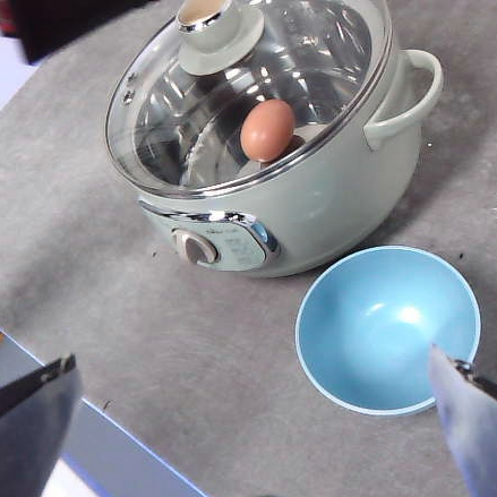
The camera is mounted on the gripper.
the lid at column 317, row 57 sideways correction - 5.0 cm right
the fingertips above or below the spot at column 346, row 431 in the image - above
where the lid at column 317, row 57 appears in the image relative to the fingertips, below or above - above
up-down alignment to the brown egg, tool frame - 2.7 cm up
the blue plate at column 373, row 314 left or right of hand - right
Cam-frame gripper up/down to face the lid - up
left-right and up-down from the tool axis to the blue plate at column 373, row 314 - 8.6 cm right / 9.8 cm down
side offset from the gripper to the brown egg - 0.7 cm right
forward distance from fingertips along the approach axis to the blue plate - 23.1 cm
